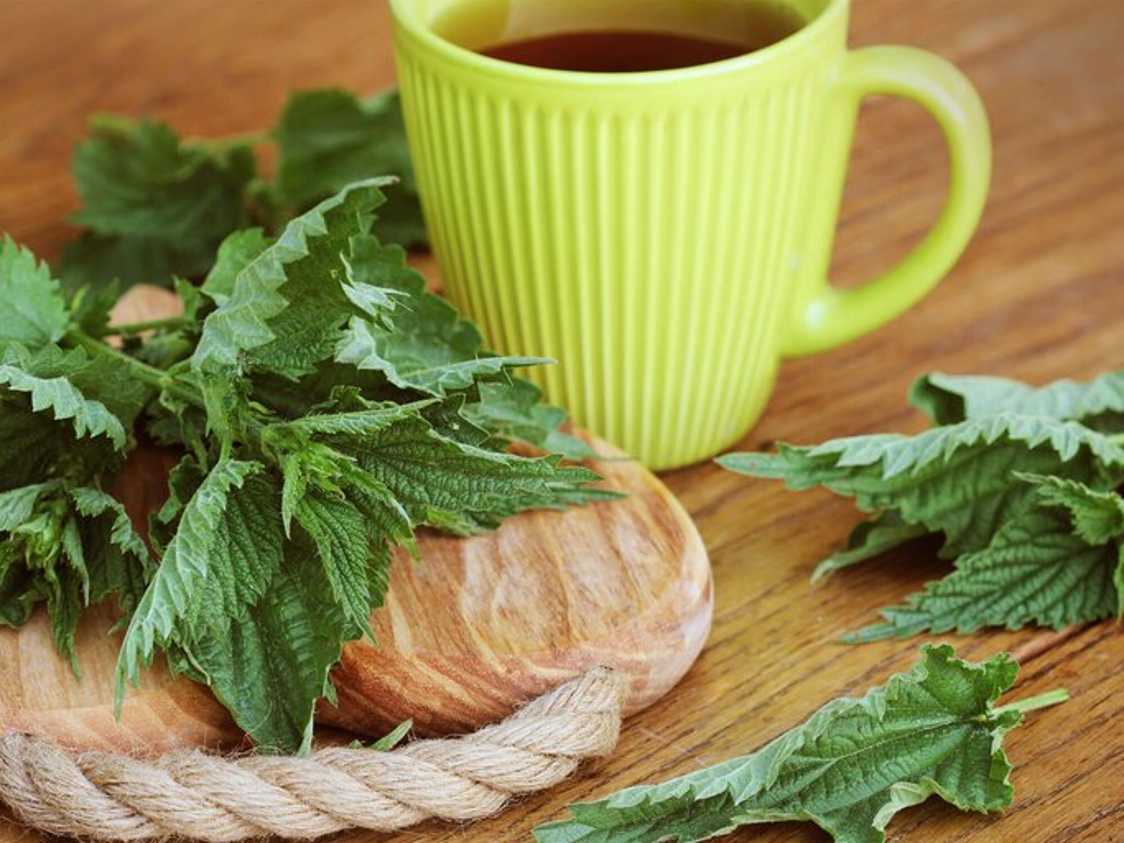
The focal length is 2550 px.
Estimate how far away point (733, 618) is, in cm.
52.9
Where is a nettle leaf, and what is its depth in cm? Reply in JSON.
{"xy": [461, 478], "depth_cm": 47.8}
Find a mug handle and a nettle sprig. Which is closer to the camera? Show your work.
Mug handle: pixel (955, 218), depth ≈ 56.3 cm
Nettle sprig: pixel (226, 185), depth ≈ 66.1 cm
Depths: 56.3 < 66.1
Answer: mug handle
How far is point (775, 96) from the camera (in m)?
0.516
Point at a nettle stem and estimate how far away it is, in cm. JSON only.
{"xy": [139, 369], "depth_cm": 52.0}
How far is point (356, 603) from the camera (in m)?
0.474
